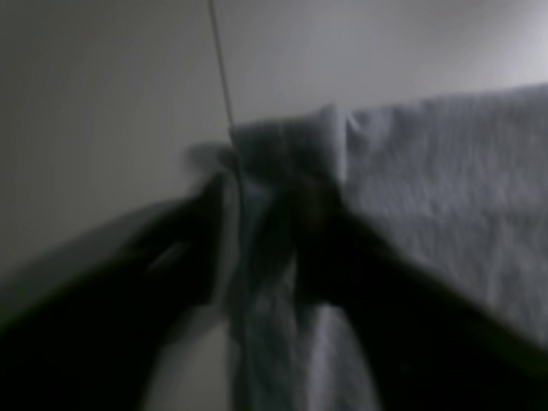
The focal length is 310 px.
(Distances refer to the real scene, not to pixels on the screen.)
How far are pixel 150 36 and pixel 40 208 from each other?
7.8cm

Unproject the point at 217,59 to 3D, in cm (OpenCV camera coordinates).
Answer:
(-2.3, -5.8, 12.4)

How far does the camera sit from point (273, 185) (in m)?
0.114

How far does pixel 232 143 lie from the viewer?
0.120 m

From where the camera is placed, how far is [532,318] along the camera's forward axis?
131 mm

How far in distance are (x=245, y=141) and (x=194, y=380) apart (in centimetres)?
9.3

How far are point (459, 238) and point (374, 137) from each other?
54 millimetres

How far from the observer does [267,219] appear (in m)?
0.112

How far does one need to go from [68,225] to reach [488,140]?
174 millimetres

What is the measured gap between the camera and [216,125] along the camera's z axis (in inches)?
4.84

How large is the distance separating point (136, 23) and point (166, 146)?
1.96 inches

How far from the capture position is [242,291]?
11.1 centimetres

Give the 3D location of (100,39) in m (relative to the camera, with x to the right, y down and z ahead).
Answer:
(-0.067, -0.064, 0.119)

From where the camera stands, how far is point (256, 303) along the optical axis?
11.0 centimetres

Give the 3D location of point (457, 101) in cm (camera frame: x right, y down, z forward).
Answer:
(8.0, -4.6, 13.7)

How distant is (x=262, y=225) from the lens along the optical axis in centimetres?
11.2

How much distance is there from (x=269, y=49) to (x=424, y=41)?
0.068 m

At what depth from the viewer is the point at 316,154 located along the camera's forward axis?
0.383ft
